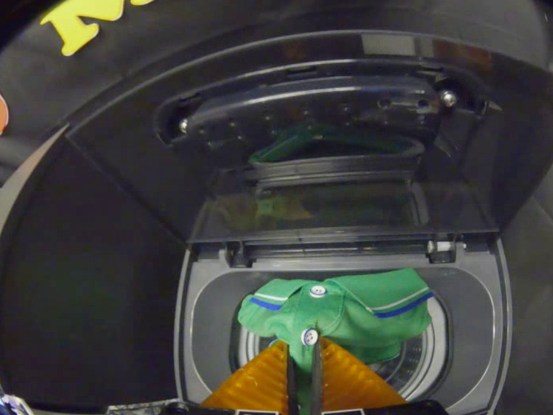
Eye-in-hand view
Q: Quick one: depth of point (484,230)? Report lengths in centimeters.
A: 18.2 cm
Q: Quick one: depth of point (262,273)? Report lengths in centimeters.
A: 26.1 cm
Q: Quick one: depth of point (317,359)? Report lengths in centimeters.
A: 9.8 cm
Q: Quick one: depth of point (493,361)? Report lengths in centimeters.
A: 12.5 cm
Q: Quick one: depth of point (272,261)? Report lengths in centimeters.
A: 25.9 cm
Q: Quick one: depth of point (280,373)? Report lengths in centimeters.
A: 8.8 cm
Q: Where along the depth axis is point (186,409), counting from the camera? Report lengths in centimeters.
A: 5.3 cm
